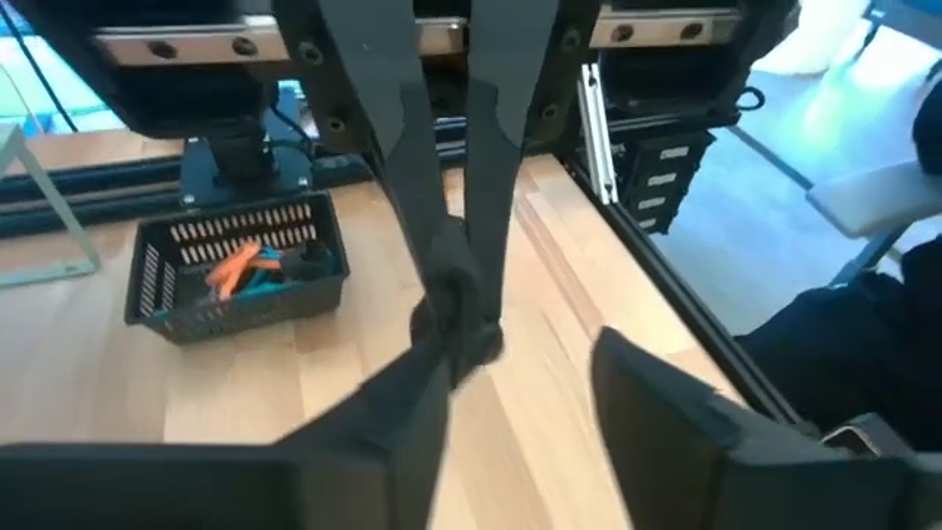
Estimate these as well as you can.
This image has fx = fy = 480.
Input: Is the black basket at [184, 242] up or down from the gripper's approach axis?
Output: It's down.
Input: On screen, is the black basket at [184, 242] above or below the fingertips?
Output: In the photo, the black basket at [184, 242] is above the fingertips.
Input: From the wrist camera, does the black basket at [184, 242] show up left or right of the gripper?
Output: Confirmed: left.
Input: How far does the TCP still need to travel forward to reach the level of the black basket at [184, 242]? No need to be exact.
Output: Approx. 30cm.
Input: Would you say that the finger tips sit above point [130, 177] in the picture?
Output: No.
